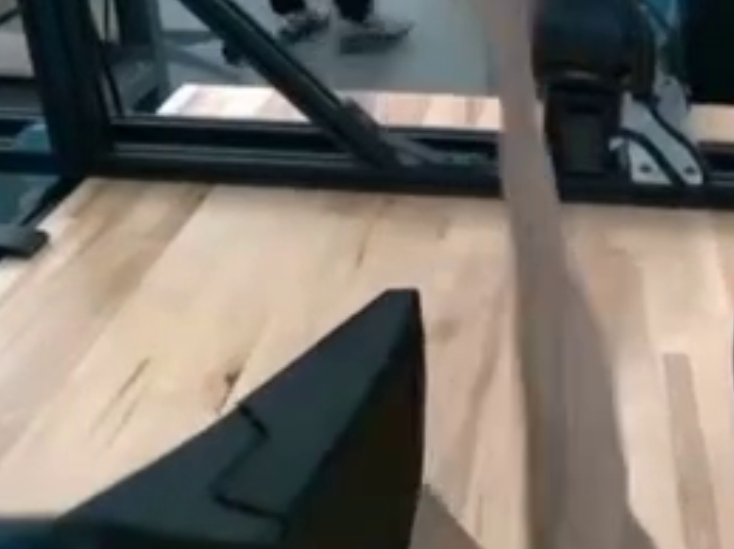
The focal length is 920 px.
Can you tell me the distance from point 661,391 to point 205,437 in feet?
1.363

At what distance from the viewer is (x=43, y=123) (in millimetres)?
681

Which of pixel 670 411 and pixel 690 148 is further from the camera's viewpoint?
pixel 690 148

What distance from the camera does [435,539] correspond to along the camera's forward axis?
394mm

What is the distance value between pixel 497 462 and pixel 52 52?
1.397 feet

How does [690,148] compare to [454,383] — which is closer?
[454,383]

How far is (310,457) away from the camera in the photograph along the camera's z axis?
0.223 feet

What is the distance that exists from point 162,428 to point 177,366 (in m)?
0.047

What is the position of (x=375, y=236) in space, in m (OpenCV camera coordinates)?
(0.008, -0.026, 0.600)

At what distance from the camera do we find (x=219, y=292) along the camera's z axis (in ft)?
1.838

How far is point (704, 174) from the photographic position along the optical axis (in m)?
0.598

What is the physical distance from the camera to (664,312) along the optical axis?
508 millimetres

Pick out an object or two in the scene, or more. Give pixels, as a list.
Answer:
- hanging strip [542,250]

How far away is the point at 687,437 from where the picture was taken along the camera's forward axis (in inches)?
16.75

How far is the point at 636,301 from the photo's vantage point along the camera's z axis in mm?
518

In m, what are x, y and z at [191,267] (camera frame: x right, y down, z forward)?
(-0.105, -0.006, 0.586)

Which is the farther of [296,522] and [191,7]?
[191,7]

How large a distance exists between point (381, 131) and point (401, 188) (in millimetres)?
44
